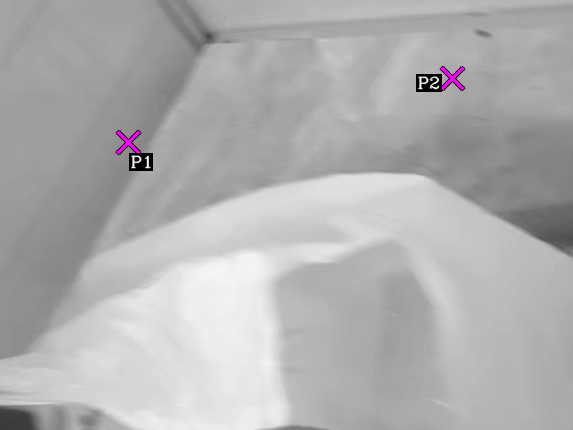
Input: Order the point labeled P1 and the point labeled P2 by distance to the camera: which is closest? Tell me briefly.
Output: The point labeled P2.
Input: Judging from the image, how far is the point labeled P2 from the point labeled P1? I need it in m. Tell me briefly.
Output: approx 0.461 m
